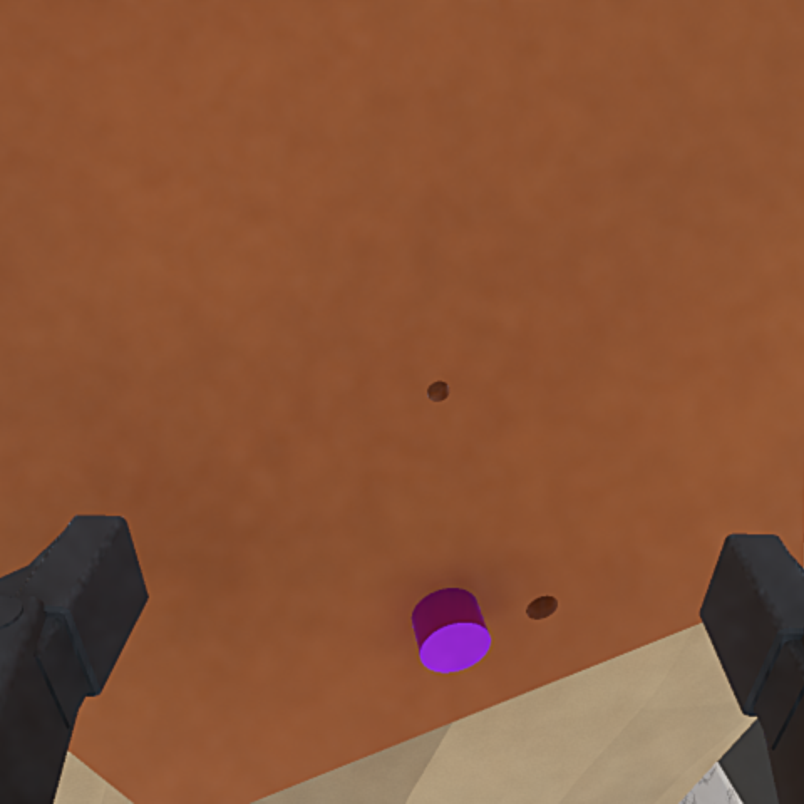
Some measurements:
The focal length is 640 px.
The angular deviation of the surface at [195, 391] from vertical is 90°.
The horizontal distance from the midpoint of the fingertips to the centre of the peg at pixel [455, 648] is 0.05 m.
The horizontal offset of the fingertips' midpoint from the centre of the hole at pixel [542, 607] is 0.06 m.
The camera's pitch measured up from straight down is 32°.
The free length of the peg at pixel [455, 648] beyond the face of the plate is 0.01 m.
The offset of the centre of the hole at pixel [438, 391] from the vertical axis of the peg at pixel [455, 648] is 0.06 m.
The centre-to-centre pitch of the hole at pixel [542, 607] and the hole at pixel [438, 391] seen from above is 0.07 m.
